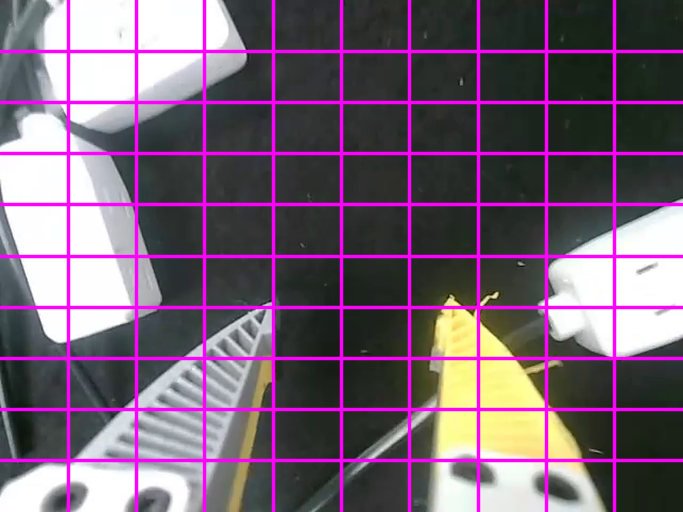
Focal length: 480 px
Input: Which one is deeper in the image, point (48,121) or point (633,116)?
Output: point (633,116)
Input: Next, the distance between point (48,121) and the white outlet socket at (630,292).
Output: about 157 millimetres
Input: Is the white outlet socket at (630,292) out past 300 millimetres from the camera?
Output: no
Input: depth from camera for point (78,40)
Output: about 124 millimetres
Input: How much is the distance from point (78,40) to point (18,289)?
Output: about 74 millimetres
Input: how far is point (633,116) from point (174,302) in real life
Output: about 149 millimetres
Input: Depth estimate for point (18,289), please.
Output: about 144 millimetres
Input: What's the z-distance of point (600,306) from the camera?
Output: about 130 millimetres
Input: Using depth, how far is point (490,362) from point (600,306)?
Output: about 51 millimetres
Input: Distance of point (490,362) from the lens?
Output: about 99 millimetres
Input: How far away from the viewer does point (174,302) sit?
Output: about 145 millimetres
